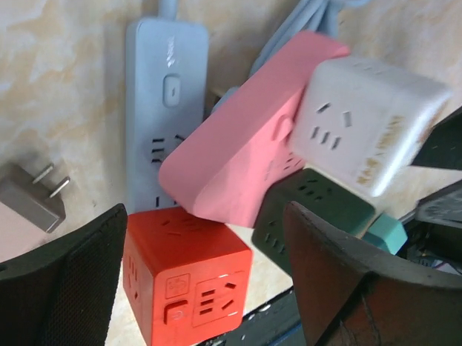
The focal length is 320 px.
The gripper must shift which way to line up with the plug near column 371, row 107, left or right? Answer: Right
Along the approach direction, how far is the plug near column 371, row 107 past the fingertips? Answer: Around 4.2 centimetres
